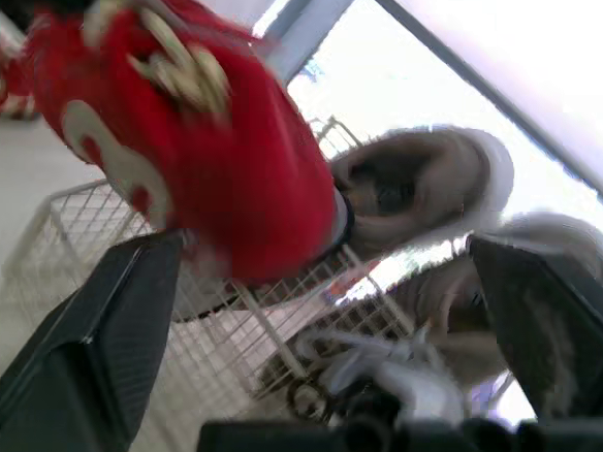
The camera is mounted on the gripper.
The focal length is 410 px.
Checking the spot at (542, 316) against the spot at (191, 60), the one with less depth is the spot at (542, 316).
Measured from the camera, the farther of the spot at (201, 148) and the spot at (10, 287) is the spot at (10, 287).
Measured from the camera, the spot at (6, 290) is 27.2cm away.
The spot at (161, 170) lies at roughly 10.4cm from the camera.
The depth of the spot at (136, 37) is 10.1cm.
